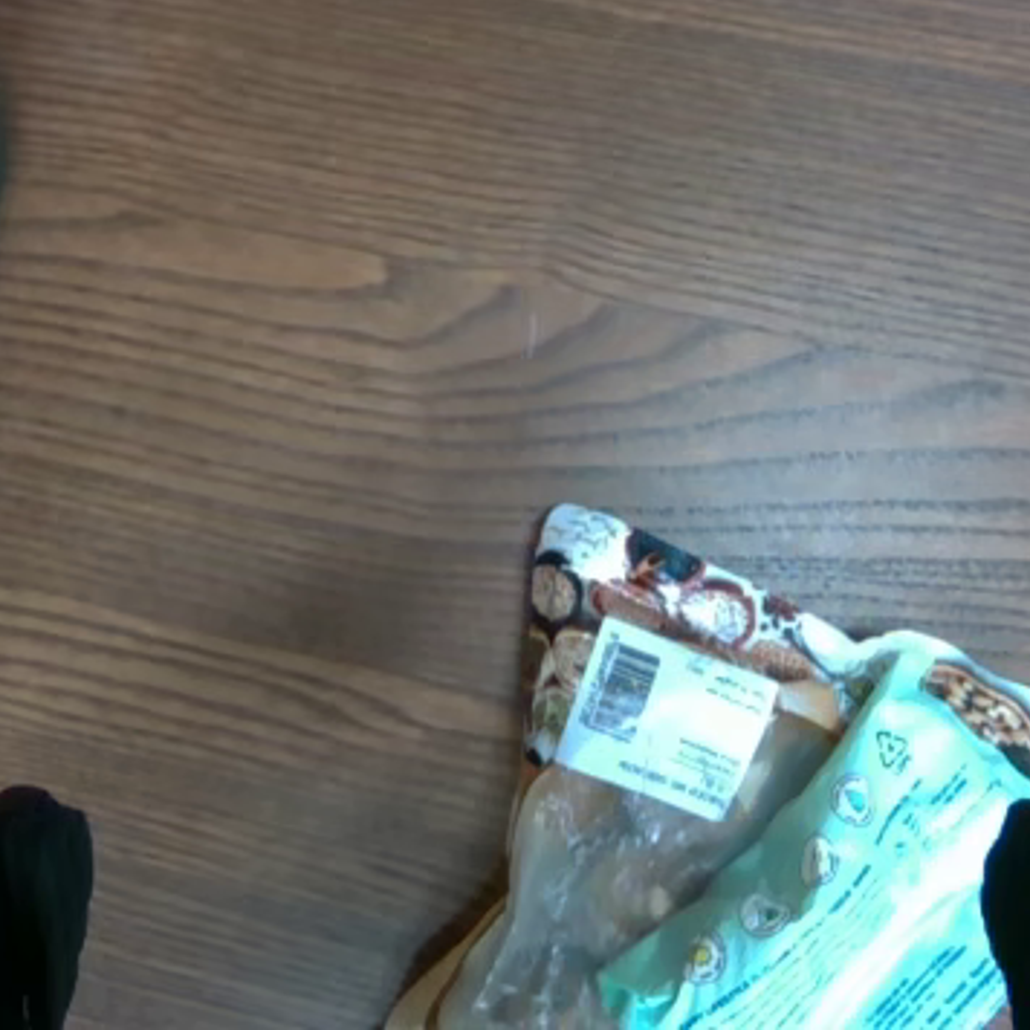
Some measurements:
### Poking the packet at 698,869 so it moves away from the image's vertical centre line: right or left side?
left

### Sweeping a ruler's edge top-to-bottom across the picture, which object does it meet first, the packet at 698,869 or the white barcode label at 672,710?
the white barcode label

